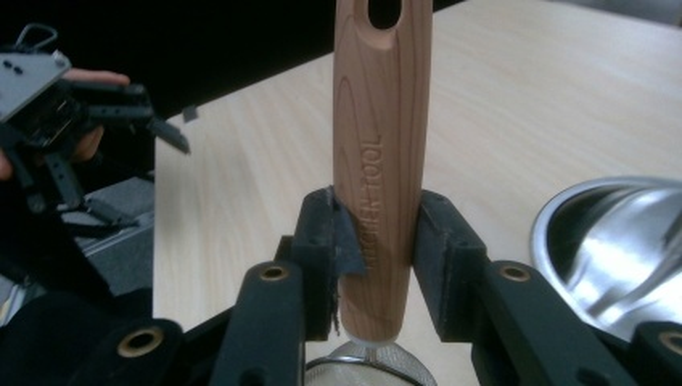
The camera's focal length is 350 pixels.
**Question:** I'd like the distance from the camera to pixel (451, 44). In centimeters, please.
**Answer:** 46.0 cm

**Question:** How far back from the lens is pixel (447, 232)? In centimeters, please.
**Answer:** 7.6 cm

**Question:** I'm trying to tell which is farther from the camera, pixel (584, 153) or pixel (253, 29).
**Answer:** pixel (253, 29)

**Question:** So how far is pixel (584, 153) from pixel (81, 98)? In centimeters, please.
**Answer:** 42.1 cm

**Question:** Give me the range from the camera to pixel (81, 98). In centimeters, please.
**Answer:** 29.4 cm

